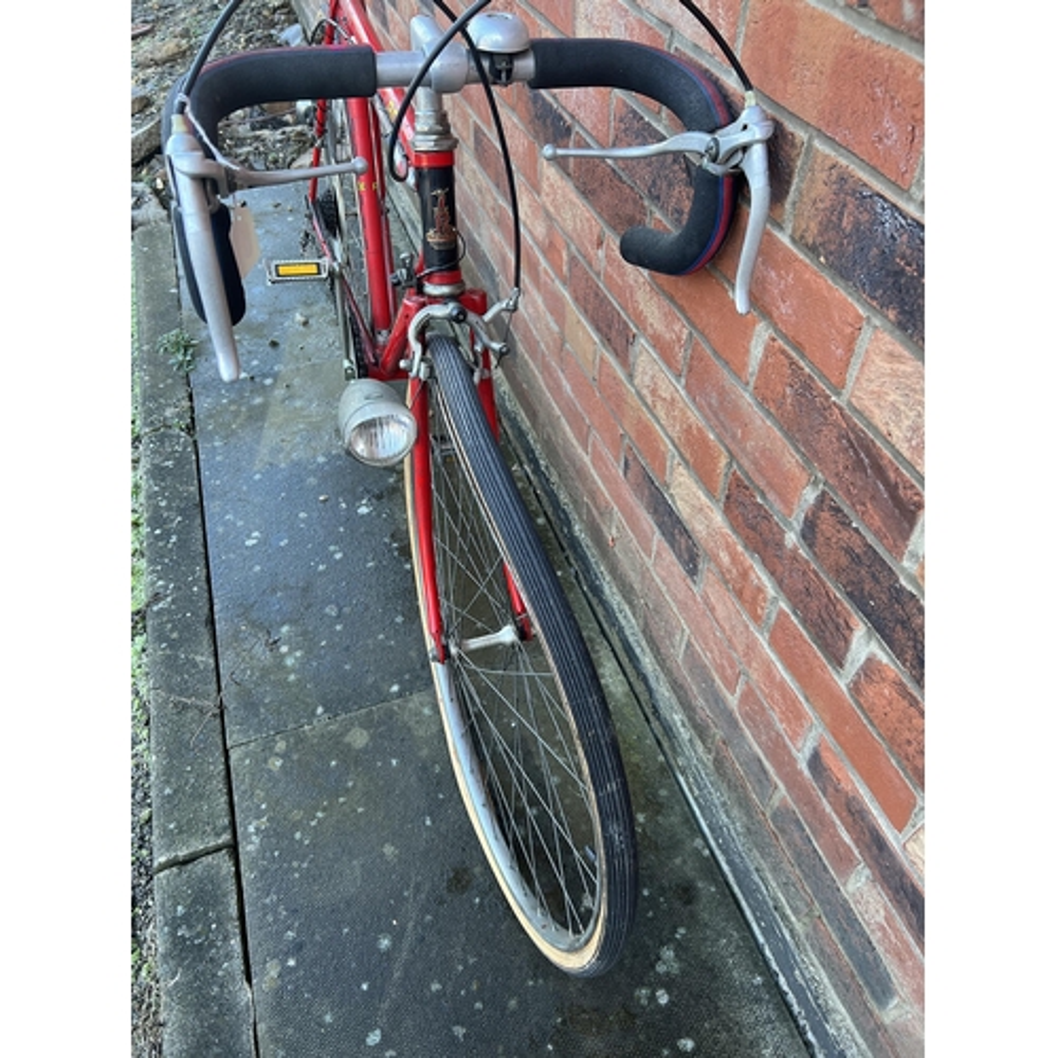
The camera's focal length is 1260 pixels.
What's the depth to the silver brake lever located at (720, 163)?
Around 0.730 metres.
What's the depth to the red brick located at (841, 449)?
Around 0.753 metres.
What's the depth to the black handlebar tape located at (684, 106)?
Around 0.739 metres.
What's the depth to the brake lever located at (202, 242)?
Around 0.657 metres.
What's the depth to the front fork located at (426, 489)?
Around 1.060 metres.
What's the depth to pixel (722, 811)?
Around 1.029 metres.
